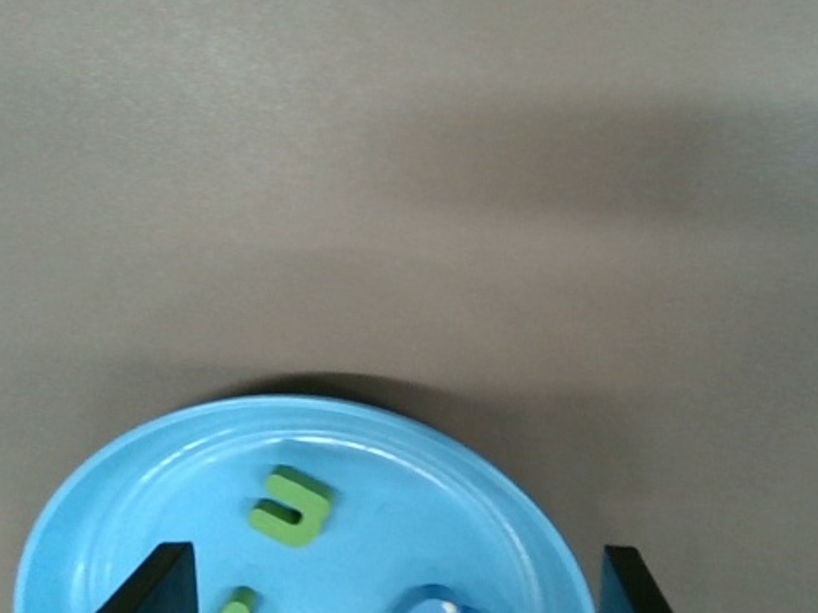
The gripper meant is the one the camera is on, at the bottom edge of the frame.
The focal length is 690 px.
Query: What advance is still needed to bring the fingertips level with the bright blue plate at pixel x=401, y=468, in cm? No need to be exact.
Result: 7 centimeters
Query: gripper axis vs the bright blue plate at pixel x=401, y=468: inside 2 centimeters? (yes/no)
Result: Yes
